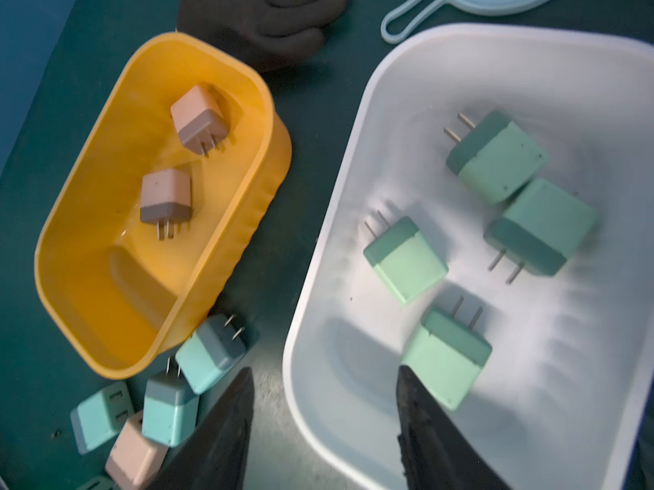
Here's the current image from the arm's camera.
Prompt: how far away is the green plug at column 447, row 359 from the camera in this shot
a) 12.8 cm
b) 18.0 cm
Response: b)

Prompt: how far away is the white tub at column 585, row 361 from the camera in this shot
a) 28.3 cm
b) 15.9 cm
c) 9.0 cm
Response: b)

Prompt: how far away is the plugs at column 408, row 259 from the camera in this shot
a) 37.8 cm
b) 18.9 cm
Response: b)

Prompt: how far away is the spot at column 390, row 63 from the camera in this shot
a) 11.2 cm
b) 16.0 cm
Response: b)

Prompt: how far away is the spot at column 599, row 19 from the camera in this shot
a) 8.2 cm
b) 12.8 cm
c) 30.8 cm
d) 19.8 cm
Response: d)

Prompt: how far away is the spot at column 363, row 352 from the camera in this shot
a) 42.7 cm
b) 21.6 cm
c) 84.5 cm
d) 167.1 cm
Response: b)

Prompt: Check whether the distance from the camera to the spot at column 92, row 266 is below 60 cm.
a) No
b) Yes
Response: b)

